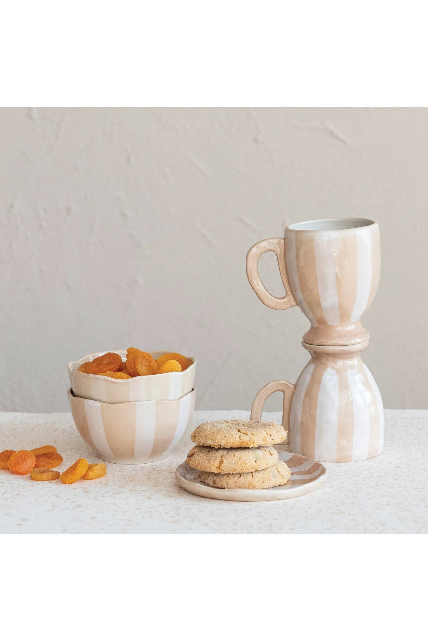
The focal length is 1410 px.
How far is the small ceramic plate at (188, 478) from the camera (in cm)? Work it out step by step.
Edges: (178, 484), (327, 470)
True span ≈ 12.7 cm
Span in pixels = √((327 - 178)² + (484 - 470)²) = 150 px
Distance from the camera = focal length · true span / span in pixels = 1410 · 12.7 / 150 = 119.4 cm
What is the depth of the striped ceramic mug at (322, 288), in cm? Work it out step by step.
Edges: (247, 275), (380, 275)
True span ≈ 12.0 cm
Span in pixels = 380 - 247 = 133 px
Distance from the camera = focal length · true span / span in pixels = 1410 · 12.0 / 133 = 127.2 cm
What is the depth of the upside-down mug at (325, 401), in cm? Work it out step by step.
Edges: (250, 414), (384, 415)
True span ≈ 12.2 cm
Span in pixels = √((384 - 250)² + (415 - 414)²) = 134 px
Distance from the camera = focal length · true span / span in pixels = 1410 · 12.2 / 134 = 128.4 cm
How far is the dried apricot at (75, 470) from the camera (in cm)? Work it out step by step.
Edges: (62, 483), (87, 461)
True span ≈ 2.9 cm
Span in pixels = √((87 - 62)² + (483 - 461)²) = 33 px
Distance from the camera = focal length · true span / span in pixels = 1410 · 2.9 / 33 = 123.9 cm
